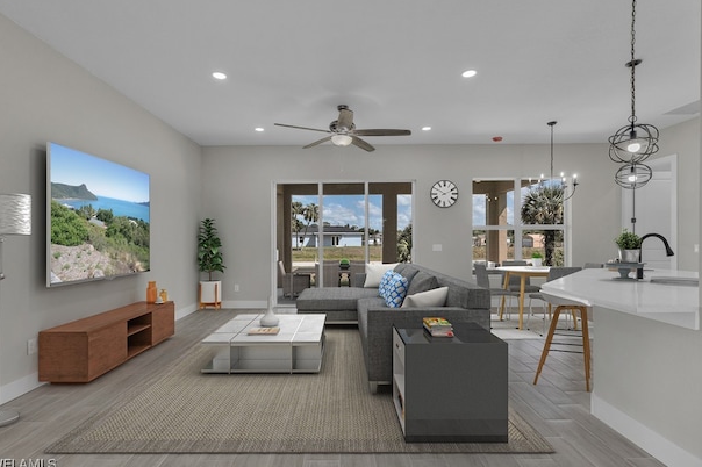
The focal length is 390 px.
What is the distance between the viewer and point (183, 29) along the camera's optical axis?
2.95 m

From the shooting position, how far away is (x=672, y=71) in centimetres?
375

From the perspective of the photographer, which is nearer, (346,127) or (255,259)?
(346,127)

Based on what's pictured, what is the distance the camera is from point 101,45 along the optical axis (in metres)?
3.22

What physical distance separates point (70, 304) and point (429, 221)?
5.12 m

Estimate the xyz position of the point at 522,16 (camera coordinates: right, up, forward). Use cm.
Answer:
(125, 158, 284)

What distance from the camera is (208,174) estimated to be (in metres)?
6.71

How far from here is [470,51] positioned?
11.0 feet

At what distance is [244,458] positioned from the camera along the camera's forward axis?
2.10m

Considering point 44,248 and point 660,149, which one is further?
point 660,149

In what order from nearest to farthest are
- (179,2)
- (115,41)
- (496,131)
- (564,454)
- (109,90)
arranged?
(564,454) → (179,2) → (115,41) → (109,90) → (496,131)

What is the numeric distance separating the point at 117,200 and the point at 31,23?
5.42 feet

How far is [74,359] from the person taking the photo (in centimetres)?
309

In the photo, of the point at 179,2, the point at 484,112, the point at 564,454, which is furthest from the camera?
the point at 484,112

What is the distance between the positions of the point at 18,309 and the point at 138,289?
1.70 m

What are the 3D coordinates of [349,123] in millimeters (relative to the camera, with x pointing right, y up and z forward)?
(-19, 1267, 4489)

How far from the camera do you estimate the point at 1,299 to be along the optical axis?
275 cm

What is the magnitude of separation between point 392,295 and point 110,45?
343cm

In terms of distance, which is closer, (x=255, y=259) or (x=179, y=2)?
(x=179, y=2)

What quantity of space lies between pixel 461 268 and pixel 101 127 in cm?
552

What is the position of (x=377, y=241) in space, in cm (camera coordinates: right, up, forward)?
(47, -14, 695)

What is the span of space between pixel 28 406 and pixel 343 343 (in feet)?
8.87

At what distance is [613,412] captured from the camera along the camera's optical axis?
244cm
